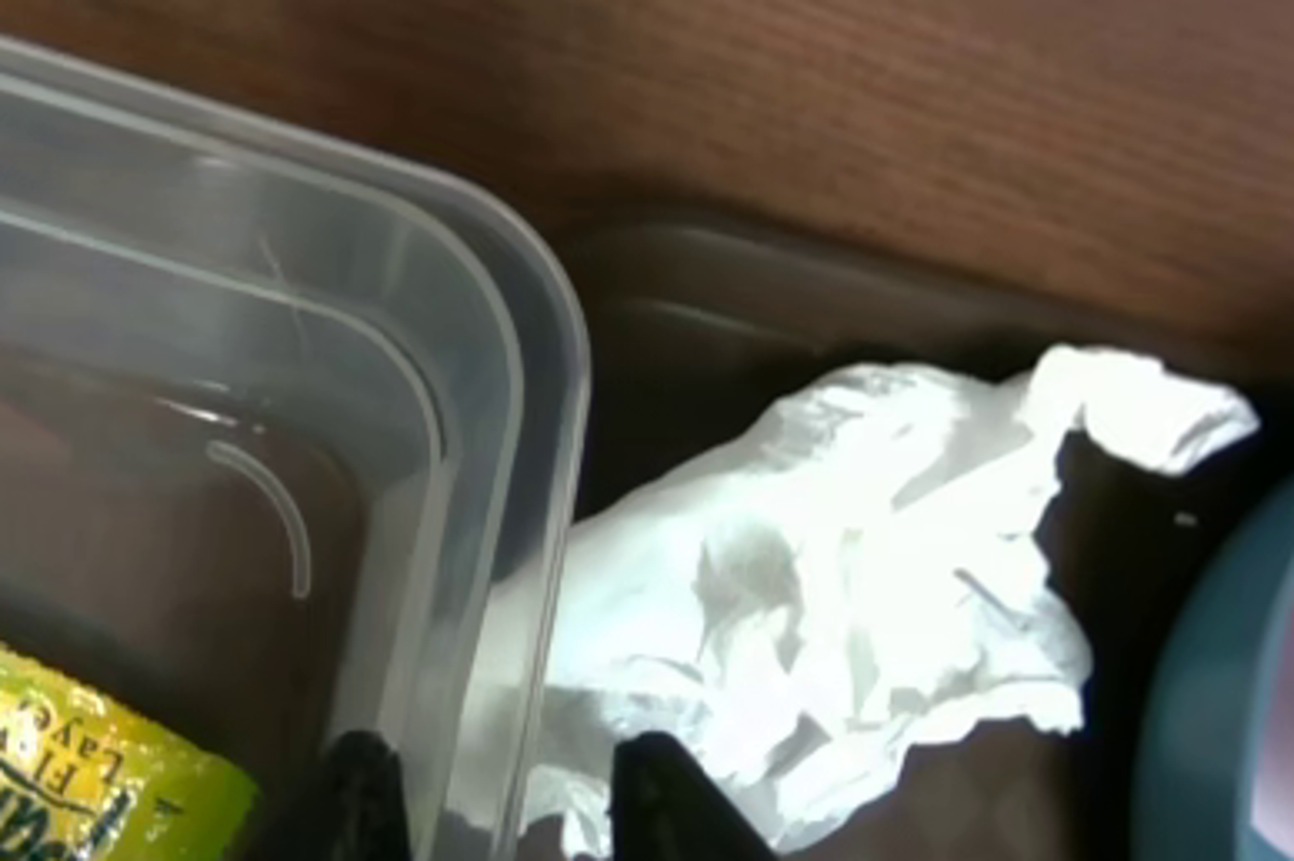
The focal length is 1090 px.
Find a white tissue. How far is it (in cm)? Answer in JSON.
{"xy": [812, 615], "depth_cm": 18.0}
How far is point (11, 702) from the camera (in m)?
0.16
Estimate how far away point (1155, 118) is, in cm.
25.5
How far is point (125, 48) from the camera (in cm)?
20.4
